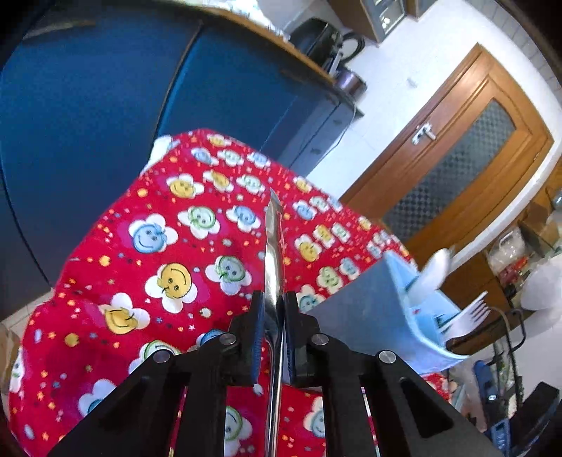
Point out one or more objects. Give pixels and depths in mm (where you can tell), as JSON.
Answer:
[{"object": "white spoon", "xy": [435, 267], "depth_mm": 128}, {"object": "white fork", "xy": [470, 313]}, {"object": "shiny metal utensil", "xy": [273, 242]}, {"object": "light-blue utensil caddy", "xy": [396, 309], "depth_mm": 92}, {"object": "red smiley tablecloth", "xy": [157, 246], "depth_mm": 153}]

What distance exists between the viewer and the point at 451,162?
956 millimetres

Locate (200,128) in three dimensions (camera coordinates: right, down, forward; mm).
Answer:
(-202, -298, 494)

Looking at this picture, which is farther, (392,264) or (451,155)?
(451,155)

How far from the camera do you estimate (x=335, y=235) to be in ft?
1.062

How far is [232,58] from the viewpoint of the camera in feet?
1.171

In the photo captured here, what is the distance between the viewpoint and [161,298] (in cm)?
13.6

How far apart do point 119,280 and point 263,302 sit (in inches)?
4.26

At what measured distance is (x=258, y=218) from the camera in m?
0.248

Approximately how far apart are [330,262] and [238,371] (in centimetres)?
22.4

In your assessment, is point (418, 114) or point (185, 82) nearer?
point (185, 82)

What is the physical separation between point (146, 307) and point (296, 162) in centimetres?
120.9

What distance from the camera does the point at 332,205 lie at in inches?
15.04

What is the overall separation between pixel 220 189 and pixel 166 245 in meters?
0.106

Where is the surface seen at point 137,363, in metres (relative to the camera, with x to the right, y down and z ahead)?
(-0.086, 0.077, 0.099)

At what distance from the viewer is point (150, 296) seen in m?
0.132

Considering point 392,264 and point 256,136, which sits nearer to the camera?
point 392,264

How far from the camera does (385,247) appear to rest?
412 mm
